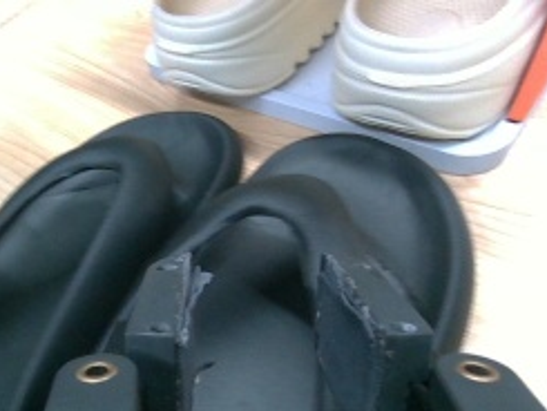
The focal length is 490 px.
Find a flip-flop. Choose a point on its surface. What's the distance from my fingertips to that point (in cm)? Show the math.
Where the fingertips would meet: at (256, 296), depth ≈ 11.2 cm
Flip-flop: at (302, 396), depth ≈ 17.2 cm
Forward = object depth − fingertip depth = 17.2 − 11.2 = 6.0 cm
Right of the fingertips ≈ 2.1 cm
Down from the fingertips ≈ 3.9 cm
Total distance = √(forward² + right² + down²) = √(6.0² + 2.1² + 3.9²) = 7.5 cm
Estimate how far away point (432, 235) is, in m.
0.20
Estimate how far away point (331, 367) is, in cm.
9.9
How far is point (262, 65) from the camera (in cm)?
26.8
